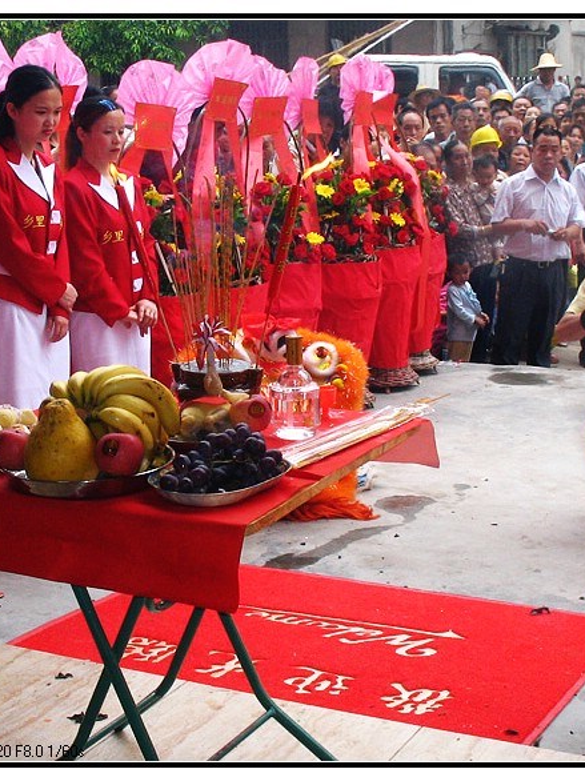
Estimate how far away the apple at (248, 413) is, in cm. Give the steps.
Opposite edges: (229, 413), (272, 413)
Physical span ≈ 9.7 cm
Span in pixels = 272 - 229 = 43 px
Focal length ≈ 1260 px
Depth = focal length · physical span / span in pixels = 1260 · 9.7 / 43 = 284.2 cm
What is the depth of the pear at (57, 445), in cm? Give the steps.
Opposite edges: (61, 398), (61, 482)
Physical span ≈ 16.4 cm
Span in pixels = 482 - 398 = 84 px
Depth = focal length · physical span / span in pixels = 1260 · 16.4 / 84 = 246.0 cm
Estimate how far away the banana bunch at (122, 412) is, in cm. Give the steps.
Opposite edges: (53, 383), (158, 456)
Physical span ≈ 26.8 cm
Span in pixels = √((158 - 53)² + (456 - 383)²) = 128 px
Depth = focal length · physical span / span in pixels = 1260 · 26.8 / 128 = 263.8 cm
